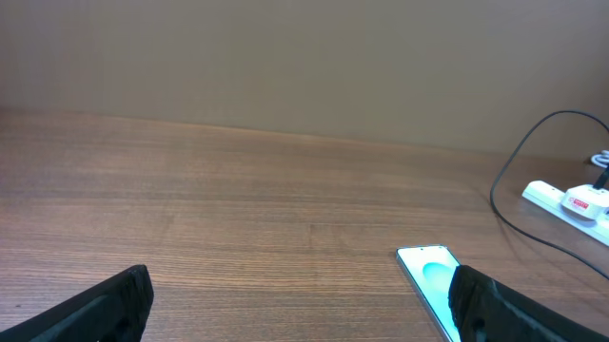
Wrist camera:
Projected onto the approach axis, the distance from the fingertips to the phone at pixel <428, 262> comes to 199 mm.
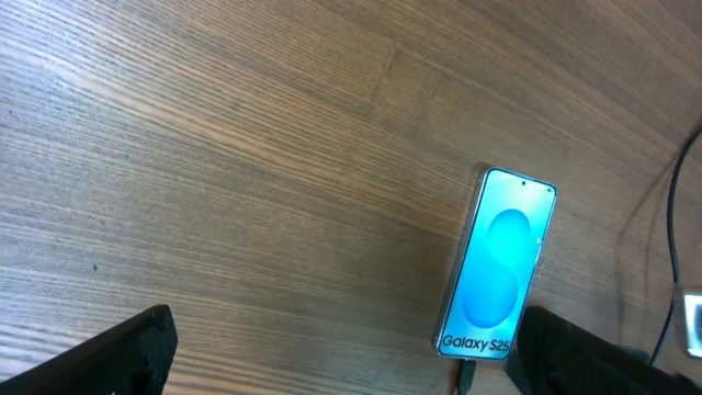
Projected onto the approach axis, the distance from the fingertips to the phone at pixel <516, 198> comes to 168 mm.
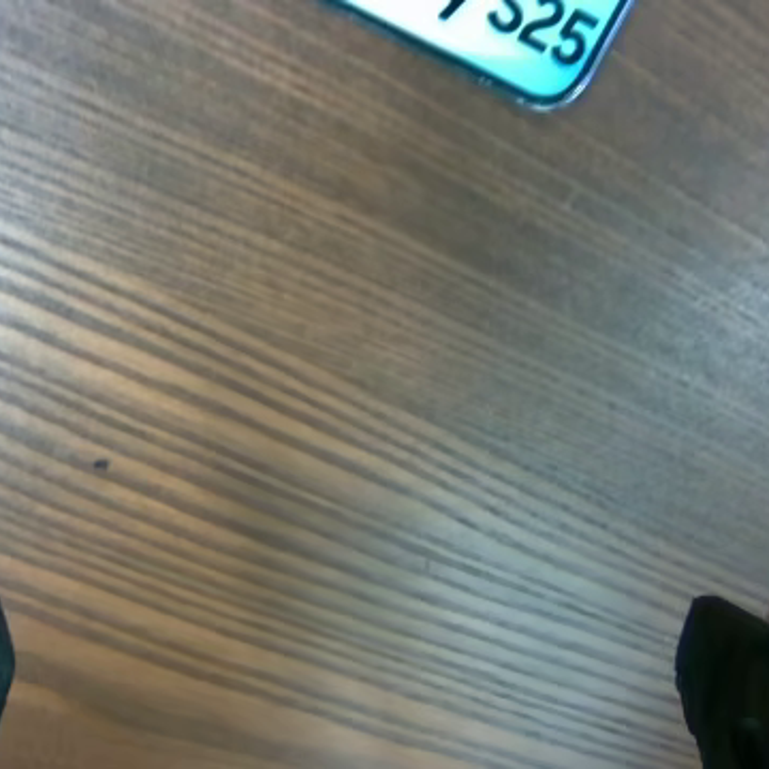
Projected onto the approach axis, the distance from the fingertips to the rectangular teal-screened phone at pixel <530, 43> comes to 65 mm.
